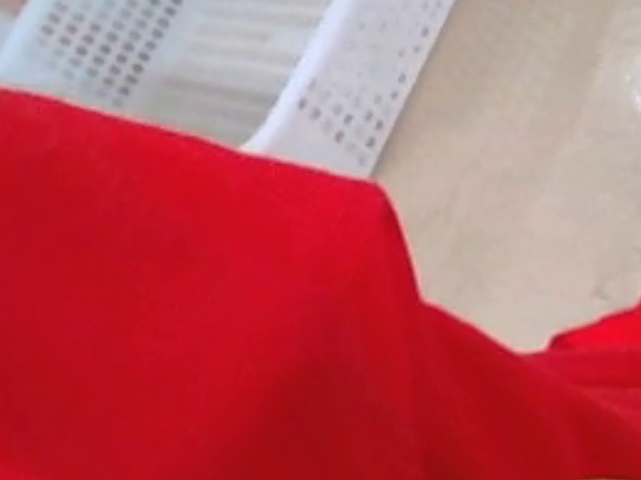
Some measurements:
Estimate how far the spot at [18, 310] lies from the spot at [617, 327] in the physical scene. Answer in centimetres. 37 centimetres.
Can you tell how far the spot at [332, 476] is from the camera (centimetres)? 8 centimetres.
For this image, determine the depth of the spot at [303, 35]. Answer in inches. 26 inches.
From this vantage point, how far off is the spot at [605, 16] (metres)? 0.50 metres.
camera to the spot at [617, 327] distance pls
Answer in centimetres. 41 centimetres.
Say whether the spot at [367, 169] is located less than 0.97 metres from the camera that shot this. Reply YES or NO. YES.
